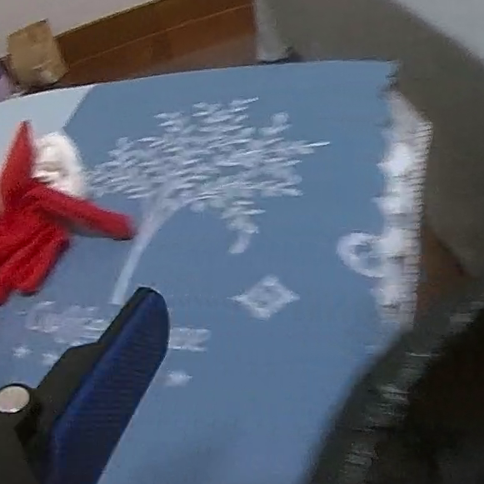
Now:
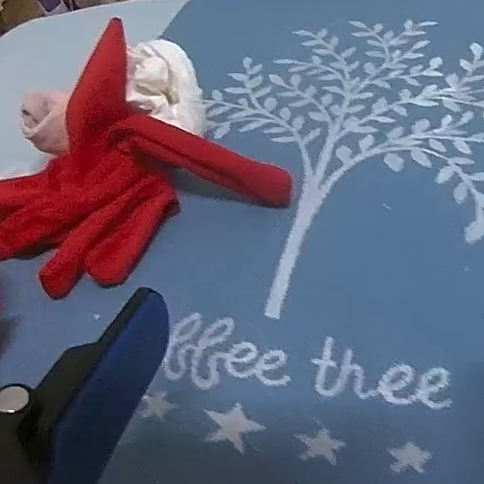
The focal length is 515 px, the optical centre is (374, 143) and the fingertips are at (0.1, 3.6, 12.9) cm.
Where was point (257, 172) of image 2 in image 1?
[112, 218]
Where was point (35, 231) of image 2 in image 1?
out of view
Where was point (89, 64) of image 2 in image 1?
[9, 153]
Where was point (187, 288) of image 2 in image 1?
[70, 291]
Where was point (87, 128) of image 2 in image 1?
[9, 196]
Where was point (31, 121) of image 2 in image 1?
out of view
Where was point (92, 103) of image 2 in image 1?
[11, 180]
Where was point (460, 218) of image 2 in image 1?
[230, 240]
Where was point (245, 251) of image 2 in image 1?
[104, 267]
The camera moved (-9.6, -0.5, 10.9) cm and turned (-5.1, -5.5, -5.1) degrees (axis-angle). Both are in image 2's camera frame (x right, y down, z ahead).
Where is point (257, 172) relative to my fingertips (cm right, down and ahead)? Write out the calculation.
In image 1: (112, 218)
Lens distortion: too large to triangulate
Estimated depth: about 21.0 cm
Right of the camera = (x - centre x) * depth / focal length = (257 - 374) * 21.0 / 515 = -4.8 cm
Down from the camera = (y - centre y) * depth / focal length = (172 - 143) * 21.0 / 515 = 1.2 cm
Offset = (right, down, depth) - fingertips = (-4.8, 1.2, 21.0) - (0.1, 3.6, 12.9) = (-4.9, -2.4, 8.1) cm
If I closed now, would that point be between the fingertips? no
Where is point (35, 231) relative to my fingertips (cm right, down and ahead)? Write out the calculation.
In image 1: out of view, so can't triangulate
Estimated depth: about 19.6 cm
Right of the camera: about -15.6 cm
Down from the camera: about 4.0 cm
Offset = (right, down, depth) - fingertips = (-15.6, 4.0, 19.6) - (0.1, 3.6, 12.9) = (-15.7, 0.4, 6.7) cm
If I closed now, would that point be between the fingertips? no
